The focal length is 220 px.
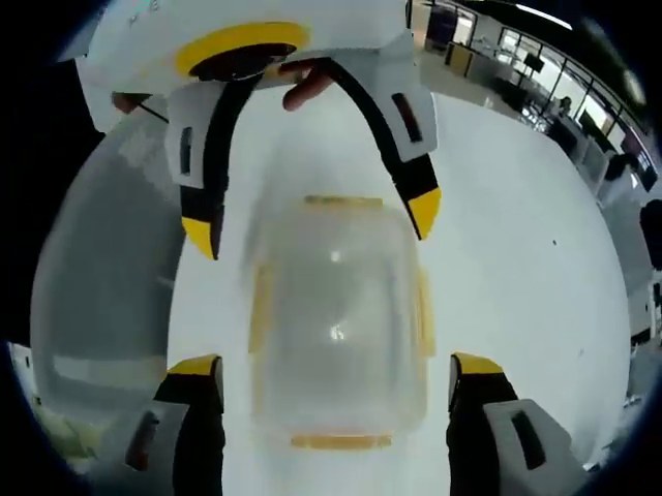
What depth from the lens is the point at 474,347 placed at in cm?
18.3

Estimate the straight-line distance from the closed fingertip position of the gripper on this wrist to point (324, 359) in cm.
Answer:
7.2

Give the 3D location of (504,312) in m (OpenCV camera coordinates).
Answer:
(0.202, 0.070, 0.197)

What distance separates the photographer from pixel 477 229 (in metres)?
0.25

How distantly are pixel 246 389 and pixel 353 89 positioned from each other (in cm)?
23.7

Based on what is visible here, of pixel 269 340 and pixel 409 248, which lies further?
pixel 409 248

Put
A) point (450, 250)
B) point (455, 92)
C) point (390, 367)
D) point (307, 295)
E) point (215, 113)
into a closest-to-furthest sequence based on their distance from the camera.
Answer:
1. point (215, 113)
2. point (390, 367)
3. point (307, 295)
4. point (450, 250)
5. point (455, 92)

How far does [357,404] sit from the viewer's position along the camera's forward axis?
6.46 inches

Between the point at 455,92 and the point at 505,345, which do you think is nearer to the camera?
the point at 505,345

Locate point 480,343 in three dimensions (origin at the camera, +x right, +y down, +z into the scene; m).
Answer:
(0.157, 0.097, 0.184)

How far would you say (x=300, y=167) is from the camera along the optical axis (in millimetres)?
287

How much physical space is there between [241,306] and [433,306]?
0.644ft

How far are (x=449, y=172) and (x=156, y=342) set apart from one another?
47.9cm

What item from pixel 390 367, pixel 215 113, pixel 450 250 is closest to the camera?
pixel 215 113

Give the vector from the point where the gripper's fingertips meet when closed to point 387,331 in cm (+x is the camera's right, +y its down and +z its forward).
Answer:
(3.9, 1.8, 6.7)

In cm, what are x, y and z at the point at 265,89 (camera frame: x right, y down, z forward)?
(-18.4, -44.0, 44.0)

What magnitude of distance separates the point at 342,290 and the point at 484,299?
0.17 metres

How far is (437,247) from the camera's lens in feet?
0.77

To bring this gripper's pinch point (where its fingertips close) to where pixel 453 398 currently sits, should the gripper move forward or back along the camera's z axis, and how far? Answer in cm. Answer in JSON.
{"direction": "back", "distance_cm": 5.9}

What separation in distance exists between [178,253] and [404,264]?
0.30 m

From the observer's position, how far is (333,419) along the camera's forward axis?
158 millimetres

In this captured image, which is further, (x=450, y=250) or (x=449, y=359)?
(x=450, y=250)

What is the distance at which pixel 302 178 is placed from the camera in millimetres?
277

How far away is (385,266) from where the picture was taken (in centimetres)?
22.4

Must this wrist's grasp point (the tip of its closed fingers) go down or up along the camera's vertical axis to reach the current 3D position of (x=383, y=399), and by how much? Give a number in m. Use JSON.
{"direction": "down", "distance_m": 0.078}

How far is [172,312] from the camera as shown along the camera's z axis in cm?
19.7

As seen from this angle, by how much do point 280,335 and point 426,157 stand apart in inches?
7.30
